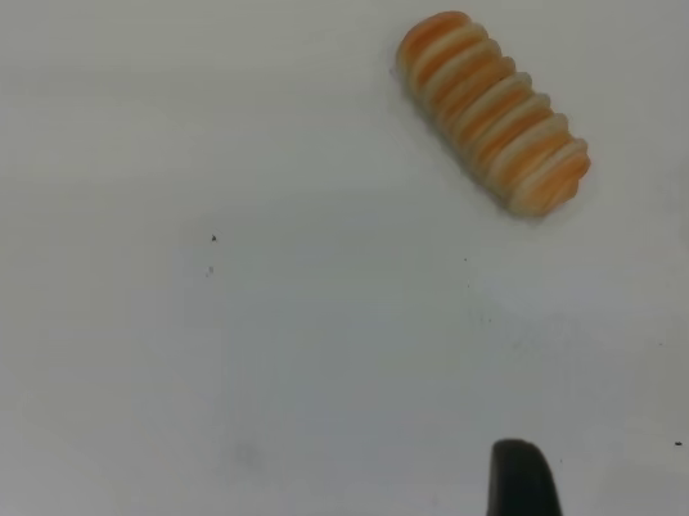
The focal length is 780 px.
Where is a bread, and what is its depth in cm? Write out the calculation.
Position in the image: (501, 127)
Edges: (415, 25), (566, 200)
Size in pixels = √((566 - 415)² + (200 - 25)²) = 231 px
True size ≈ 14.5 cm
Distance = focal length × true size / size in pixels = 780 × 14.5 / 231 = 49.0 cm
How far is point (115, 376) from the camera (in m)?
0.446
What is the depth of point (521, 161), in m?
0.464
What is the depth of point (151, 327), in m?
0.456
